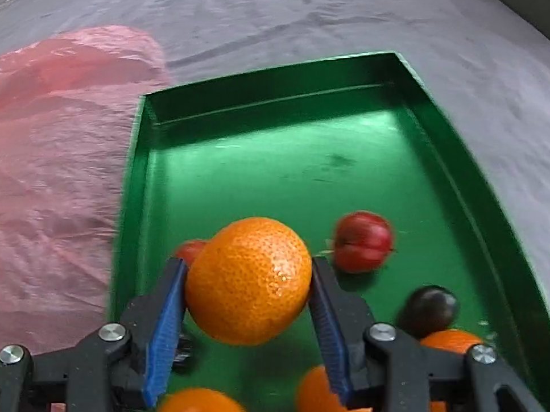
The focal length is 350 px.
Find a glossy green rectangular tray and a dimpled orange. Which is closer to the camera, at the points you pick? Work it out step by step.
Glossy green rectangular tray: at (451, 169), depth: about 20.5 cm
Dimpled orange: at (248, 279), depth: about 9.8 cm
Depths: 9.8 < 20.5
Closer: dimpled orange
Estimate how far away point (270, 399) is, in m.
0.143
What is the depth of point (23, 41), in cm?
53.5
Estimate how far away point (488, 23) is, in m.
0.321
